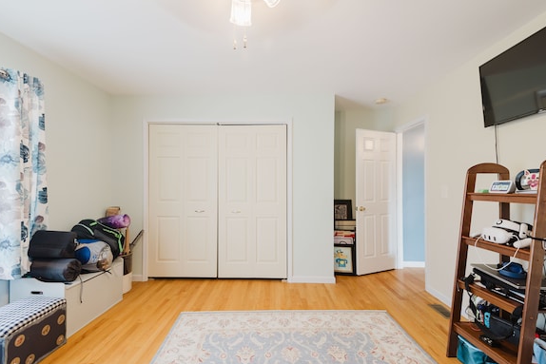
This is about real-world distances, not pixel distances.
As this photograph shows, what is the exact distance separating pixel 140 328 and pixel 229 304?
0.85 meters

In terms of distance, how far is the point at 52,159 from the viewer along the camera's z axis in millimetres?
2417

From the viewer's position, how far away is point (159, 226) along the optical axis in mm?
3296

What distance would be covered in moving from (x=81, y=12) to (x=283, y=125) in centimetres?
222

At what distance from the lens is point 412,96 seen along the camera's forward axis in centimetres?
340

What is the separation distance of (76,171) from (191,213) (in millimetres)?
1349

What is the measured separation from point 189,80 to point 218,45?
845 millimetres

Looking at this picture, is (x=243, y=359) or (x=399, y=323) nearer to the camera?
(x=243, y=359)

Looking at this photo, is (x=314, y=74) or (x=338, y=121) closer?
(x=314, y=74)

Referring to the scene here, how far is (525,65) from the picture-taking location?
1.83 m

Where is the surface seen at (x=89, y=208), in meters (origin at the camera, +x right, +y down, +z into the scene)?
(-2.15, 0.32, 2.88)

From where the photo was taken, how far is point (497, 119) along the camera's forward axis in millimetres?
2109

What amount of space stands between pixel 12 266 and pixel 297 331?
2321 mm

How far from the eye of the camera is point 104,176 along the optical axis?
3145 mm

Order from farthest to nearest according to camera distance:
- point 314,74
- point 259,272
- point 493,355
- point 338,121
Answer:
point 338,121 → point 259,272 → point 314,74 → point 493,355

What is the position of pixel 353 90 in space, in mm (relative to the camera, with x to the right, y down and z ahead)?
(994, -1135, 3233)

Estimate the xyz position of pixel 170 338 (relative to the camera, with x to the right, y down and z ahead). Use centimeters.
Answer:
(-84, 128, 200)

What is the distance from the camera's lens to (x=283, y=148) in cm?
334

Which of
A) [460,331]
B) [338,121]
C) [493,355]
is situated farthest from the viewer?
[338,121]

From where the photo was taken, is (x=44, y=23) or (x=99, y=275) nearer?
(x=44, y=23)

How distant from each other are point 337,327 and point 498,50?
2.66 metres

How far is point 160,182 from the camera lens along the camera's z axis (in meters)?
3.31

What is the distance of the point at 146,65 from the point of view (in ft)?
8.21
